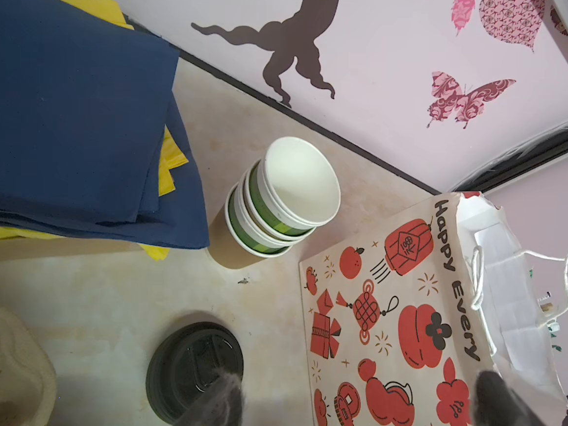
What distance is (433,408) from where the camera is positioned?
0.28 metres

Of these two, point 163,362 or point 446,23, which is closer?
point 163,362

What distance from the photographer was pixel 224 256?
0.40 meters

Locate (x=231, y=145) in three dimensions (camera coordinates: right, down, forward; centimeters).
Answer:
(-7.0, -9.2, 50.6)

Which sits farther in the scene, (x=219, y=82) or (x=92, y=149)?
(x=219, y=82)

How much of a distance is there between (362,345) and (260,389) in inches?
5.13

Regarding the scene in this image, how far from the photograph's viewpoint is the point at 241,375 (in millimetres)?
374

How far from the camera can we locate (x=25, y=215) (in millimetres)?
287

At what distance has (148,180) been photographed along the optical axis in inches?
13.81

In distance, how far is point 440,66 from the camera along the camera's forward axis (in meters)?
0.56

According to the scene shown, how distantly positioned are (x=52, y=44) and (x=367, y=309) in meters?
0.39

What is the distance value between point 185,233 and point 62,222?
0.289ft

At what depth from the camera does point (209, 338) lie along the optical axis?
0.36m

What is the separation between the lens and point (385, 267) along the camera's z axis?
13.75 inches

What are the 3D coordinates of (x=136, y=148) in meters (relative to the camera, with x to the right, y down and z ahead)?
(-0.140, -0.061, 0.367)

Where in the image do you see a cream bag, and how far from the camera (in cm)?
(388, 324), 33.4 cm

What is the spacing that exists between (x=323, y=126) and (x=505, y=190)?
0.51m

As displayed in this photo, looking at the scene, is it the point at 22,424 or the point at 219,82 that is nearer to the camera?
the point at 22,424
